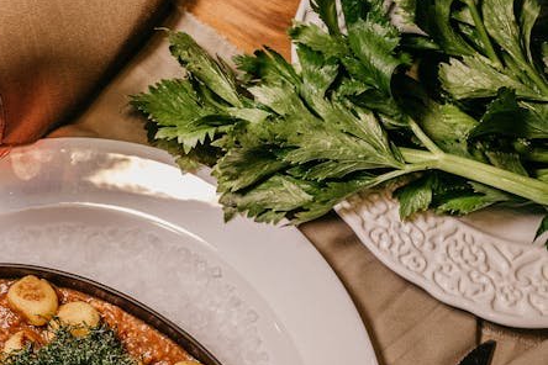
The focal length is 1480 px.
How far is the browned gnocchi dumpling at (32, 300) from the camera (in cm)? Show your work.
Endpoints: (7, 300), (58, 300)
Real size ~ 2.2 cm
Apparent size = 58 - 7 = 51 px
Depth = focal length * real size / apparent size = 1480 * 2.2 / 51 = 63.8 cm
